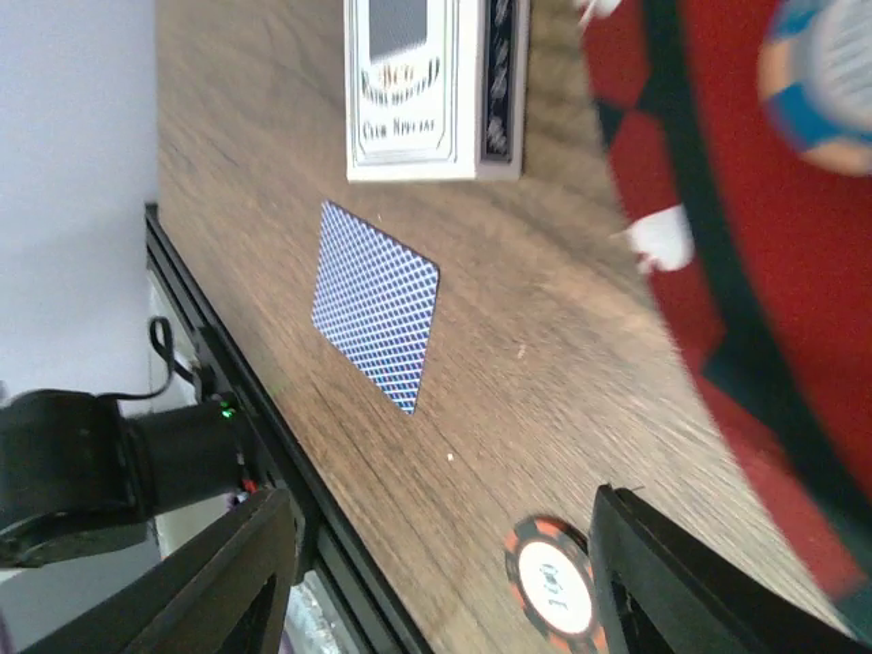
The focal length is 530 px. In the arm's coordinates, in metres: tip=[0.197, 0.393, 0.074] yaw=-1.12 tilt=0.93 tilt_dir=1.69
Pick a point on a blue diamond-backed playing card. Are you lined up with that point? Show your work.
Blue diamond-backed playing card: at (376, 286)
Spot straight below the gripper: (633, 440)
Offset right in the picture ≈ -0.114 m
Offset up in the picture ≈ 0.030 m
Picture right, in the arm's axes = (cos(yaw), sin(yaw)) = (cos(-1.12), sin(-1.12)) = (0.436, -0.900)
Picture up, in the arm's axes = (-sin(yaw), cos(yaw)) = (0.900, 0.436)
Move = offset right · picture right + offset up · picture up = -0.114 · (0.436, -0.900) + 0.030 · (0.900, 0.436) = (-0.023, 0.116) m
Goal = tip + move = (0.197, 0.393) + (-0.023, 0.116) = (0.174, 0.509) m
Length of the move = √((-0.023)² + 0.116²) = 0.118 m
Lined up (within 0.02 m)? 0.118 ≥ 0.02, so no
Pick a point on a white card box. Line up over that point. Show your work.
White card box: at (433, 67)
Spot straight below the gripper: (633, 440)
Offset right in the picture ≈ -0.050 m
Offset up in the picture ≈ 0.094 m
Picture right, in the arm's axes = (cos(yaw), sin(yaw)) = (cos(-1.12), sin(-1.12)) = (0.436, -0.900)
Picture up, in the arm's axes = (-sin(yaw), cos(yaw)) = (0.900, 0.436)
Move = offset right · picture right + offset up · picture up = -0.050 · (0.436, -0.900) + 0.094 · (0.900, 0.436) = (0.063, 0.086) m
Goal = tip + move = (0.197, 0.393) + (0.063, 0.086) = (0.260, 0.479) m
Length of the move = √(0.063² + 0.086²) = 0.107 m
Lined up before the move (within 0.02 m)? 0.107 ≥ 0.02, so no
